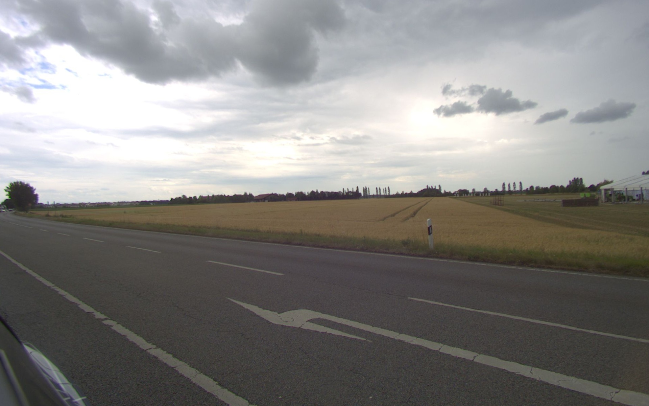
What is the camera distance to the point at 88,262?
9.68 m

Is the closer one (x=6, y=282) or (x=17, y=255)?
(x=6, y=282)

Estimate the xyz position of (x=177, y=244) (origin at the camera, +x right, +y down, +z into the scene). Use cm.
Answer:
(-611, 178, 1457)

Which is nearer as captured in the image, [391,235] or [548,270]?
[548,270]

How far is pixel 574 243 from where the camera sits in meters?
12.1

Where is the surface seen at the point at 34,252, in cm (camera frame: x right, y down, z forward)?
(-1026, 178, 1215)

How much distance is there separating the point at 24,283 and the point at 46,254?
5574 millimetres

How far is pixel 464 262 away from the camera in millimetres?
8506

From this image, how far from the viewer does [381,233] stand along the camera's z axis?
57.7ft

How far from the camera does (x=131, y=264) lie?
30.0 ft

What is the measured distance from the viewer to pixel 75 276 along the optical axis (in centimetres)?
748

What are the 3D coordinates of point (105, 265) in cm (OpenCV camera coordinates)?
(-570, 165, 899)

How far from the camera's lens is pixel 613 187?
65879 mm

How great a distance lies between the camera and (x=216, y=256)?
10456 millimetres

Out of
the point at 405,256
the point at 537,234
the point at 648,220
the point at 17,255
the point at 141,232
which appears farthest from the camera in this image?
the point at 648,220

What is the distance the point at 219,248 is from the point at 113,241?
754 centimetres

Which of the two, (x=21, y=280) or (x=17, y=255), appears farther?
(x=17, y=255)

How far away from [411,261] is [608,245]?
786 cm

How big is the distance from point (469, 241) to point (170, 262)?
10892 millimetres

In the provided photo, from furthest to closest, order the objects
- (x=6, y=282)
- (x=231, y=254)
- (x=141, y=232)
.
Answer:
(x=141, y=232) > (x=231, y=254) > (x=6, y=282)

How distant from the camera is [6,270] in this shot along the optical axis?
8674 millimetres

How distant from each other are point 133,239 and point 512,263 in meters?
16.9

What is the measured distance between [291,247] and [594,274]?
28.3 ft
